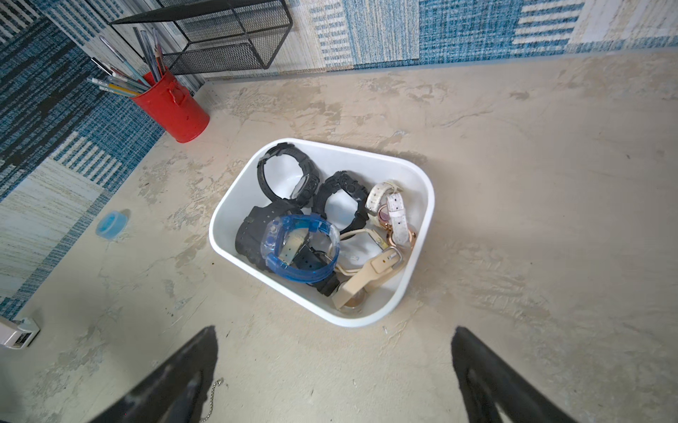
Prompt: What's the approach distance from the fingertips to the white tub at x=373, y=168 in centimetres? Round it. Reply in plain English.
Response: Close to 21 centimetres.

Prompt: To center the white tub at x=373, y=168 on the gripper's axis, what sideways and vertical motion is required in centimetres? Round it. Reply in plain English.
Response: 4 centimetres to the right and 0 centimetres up should do it.

